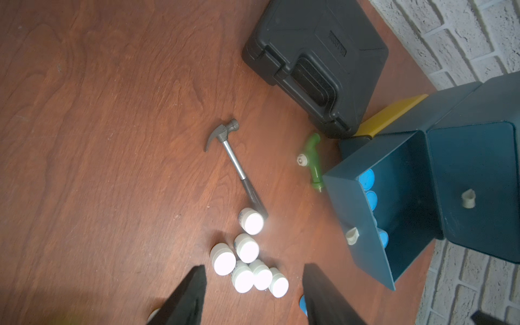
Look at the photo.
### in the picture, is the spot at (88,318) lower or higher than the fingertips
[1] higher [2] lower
2

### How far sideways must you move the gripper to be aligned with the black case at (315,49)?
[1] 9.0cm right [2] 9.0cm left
1

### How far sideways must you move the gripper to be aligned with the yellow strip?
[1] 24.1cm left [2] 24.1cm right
2

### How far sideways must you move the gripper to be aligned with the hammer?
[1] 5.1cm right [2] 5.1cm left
2

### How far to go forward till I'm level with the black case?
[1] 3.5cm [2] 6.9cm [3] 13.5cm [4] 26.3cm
4

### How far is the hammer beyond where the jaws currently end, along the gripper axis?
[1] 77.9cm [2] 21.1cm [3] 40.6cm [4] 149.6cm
2

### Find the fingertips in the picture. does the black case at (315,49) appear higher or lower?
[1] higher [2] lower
1

